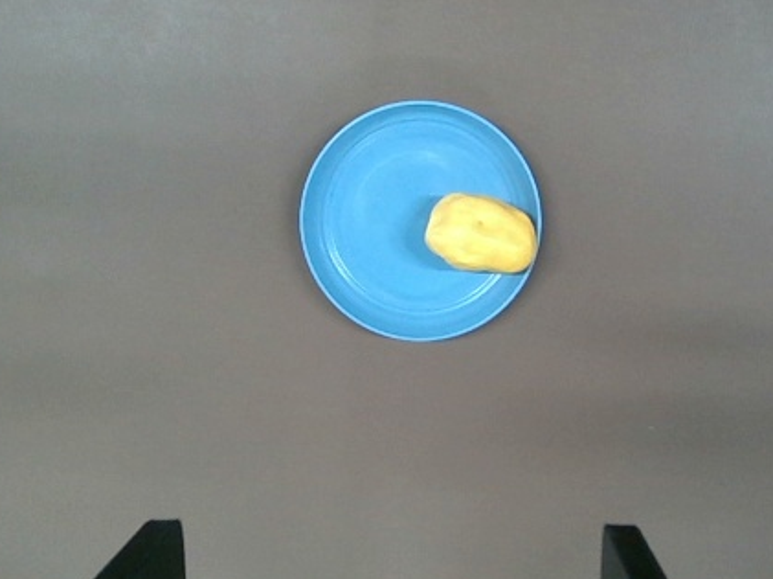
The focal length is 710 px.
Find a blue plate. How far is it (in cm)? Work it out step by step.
Location: (379, 234)
Edge pixels: (382, 335), (458, 107)
Size in pixels = sqrt((458 - 382)^2 + (335 - 107)^2) = 240 px
Real size: about 20.1 cm
Depth = focal length * real size / size in pixels = 710 * 20.1 / 240 = 59.5 cm
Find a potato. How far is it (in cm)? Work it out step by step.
Location: (481, 232)
Edge pixels: (427, 227), (537, 241)
Size in pixels = sqrt((537 - 427)^2 + (241 - 227)^2) = 111 px
Real size: about 8.7 cm
Depth = focal length * real size / size in pixels = 710 * 8.7 / 111 = 55.6 cm
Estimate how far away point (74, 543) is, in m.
0.667
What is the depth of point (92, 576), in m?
0.671
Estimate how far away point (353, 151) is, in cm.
59.1
